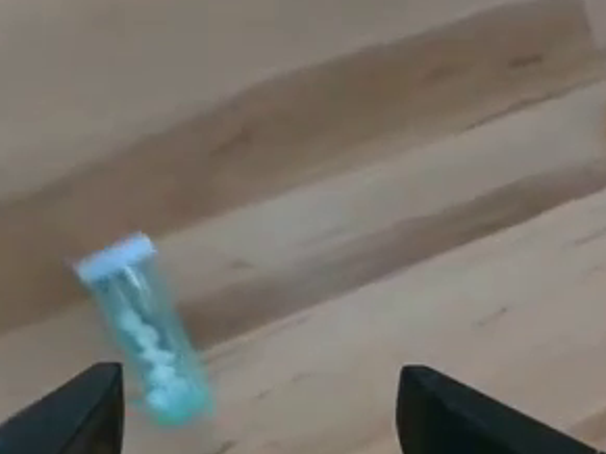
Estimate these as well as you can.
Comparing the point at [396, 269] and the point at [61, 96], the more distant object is the point at [396, 269].
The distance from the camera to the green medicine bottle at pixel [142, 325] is 24.2 centimetres.
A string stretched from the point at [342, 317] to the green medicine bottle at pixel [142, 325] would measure 8.2 centimetres.
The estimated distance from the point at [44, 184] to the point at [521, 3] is 22.0 centimetres.
